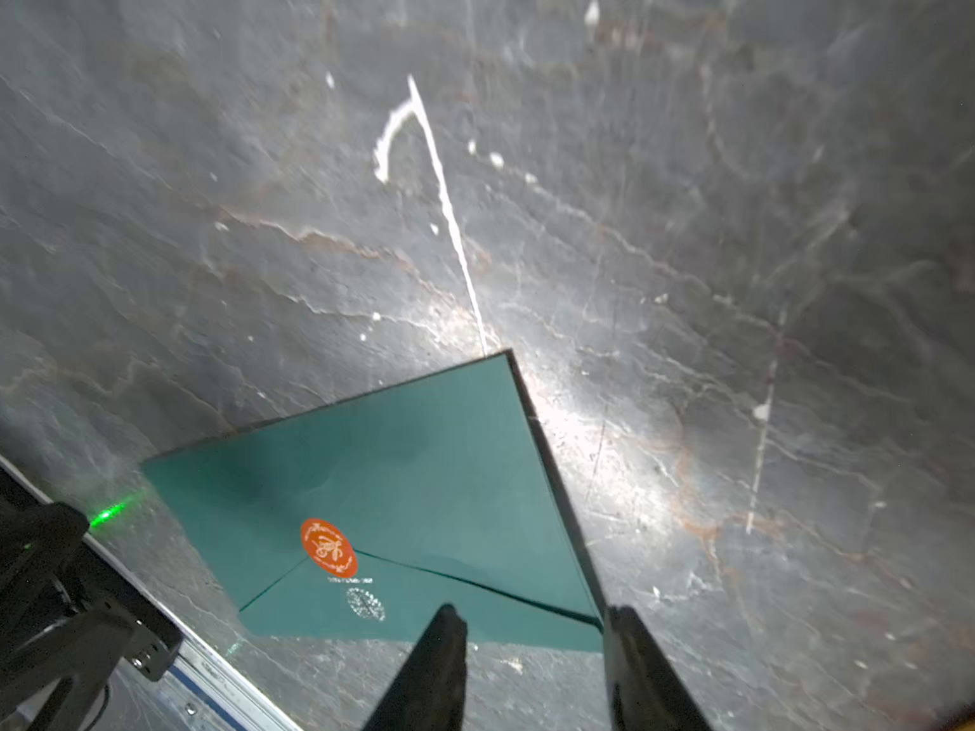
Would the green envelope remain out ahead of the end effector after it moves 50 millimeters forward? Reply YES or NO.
YES
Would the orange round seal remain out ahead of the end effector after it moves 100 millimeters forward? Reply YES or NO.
NO
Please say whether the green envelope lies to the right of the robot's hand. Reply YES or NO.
NO
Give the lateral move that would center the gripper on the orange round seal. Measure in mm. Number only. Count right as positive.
-94
